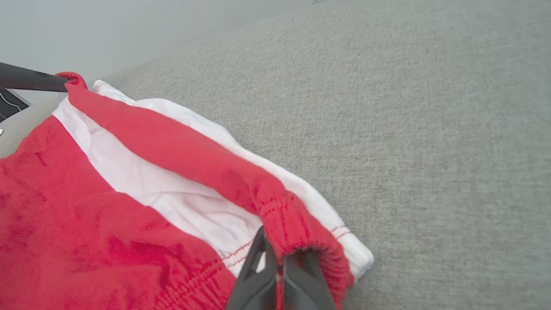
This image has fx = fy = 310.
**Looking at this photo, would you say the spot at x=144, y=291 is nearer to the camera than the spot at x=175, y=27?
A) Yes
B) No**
A)

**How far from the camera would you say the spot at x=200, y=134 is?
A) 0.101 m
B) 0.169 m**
B)

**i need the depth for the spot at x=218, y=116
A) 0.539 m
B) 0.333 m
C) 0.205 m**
C)

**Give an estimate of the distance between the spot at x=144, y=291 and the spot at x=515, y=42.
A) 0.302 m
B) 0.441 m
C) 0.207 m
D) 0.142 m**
C)

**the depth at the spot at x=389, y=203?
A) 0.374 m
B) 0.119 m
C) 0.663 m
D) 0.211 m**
B)

